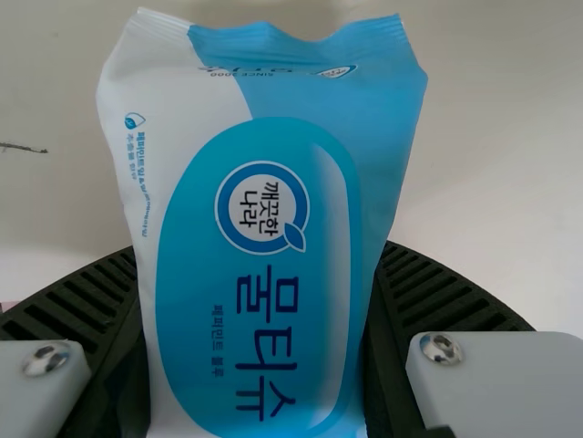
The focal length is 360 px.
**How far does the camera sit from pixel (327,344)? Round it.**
Around 8 centimeters.

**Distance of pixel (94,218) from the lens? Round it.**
Around 13 centimeters.

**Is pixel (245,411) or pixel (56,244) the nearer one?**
Pixel (245,411).

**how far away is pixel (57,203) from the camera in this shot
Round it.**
Around 12 centimeters.

